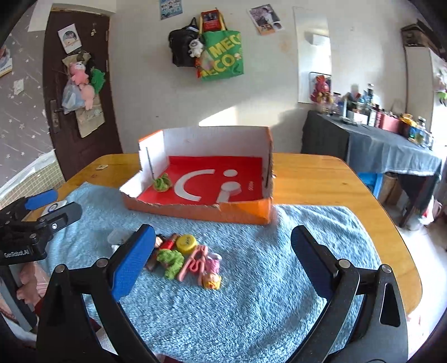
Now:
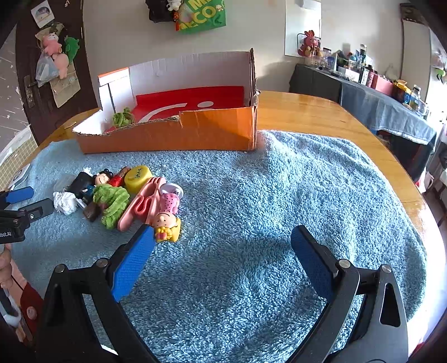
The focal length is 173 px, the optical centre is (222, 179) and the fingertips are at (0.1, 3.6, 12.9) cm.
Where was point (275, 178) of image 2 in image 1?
[281, 248]
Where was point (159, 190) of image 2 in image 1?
[205, 256]
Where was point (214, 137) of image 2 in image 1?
[241, 216]
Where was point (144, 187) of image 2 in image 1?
[193, 252]
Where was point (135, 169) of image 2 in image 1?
[184, 237]
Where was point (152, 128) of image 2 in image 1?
[197, 209]
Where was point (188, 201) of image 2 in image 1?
[224, 263]
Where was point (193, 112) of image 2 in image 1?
[228, 204]
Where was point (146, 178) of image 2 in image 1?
[194, 245]
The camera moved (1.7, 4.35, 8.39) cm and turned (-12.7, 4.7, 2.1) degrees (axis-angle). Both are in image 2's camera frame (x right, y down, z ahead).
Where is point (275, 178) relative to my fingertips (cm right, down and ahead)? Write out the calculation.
In image 1: (281, 248)
Lens distortion: too large to triangulate
Depth ≈ 16.0 cm
Right of the camera ≈ 5.1 cm
Down from the camera ≈ -0.1 cm
From the fingertips = (right, down, depth) − fingertips = (5.1, -0.1, 16.0) − (0.1, 3.6, 12.9) = (5.0, -3.7, 3.1) cm
Would closing now pinch that exact spot? no
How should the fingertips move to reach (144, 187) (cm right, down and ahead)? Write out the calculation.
In image 1: (193, 252)
Lens distortion: too large to triangulate
Depth ≈ 14.5 cm
Right of the camera ≈ -7.0 cm
Down from the camera ≈ 0.8 cm
From the fingertips = (right, down, depth) − fingertips = (-7.0, 0.8, 14.5) − (0.1, 3.6, 12.9) = (-7.1, -2.8, 1.6) cm
Would closing now pinch that exact spot? no
